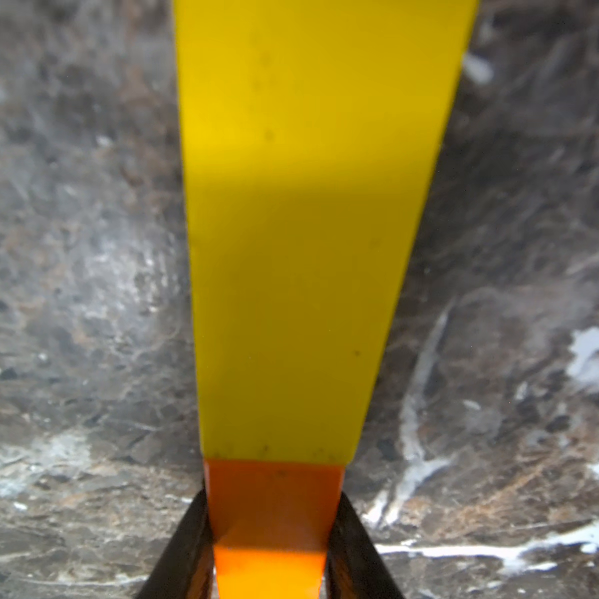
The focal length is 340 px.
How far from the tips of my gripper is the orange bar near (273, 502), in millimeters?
25
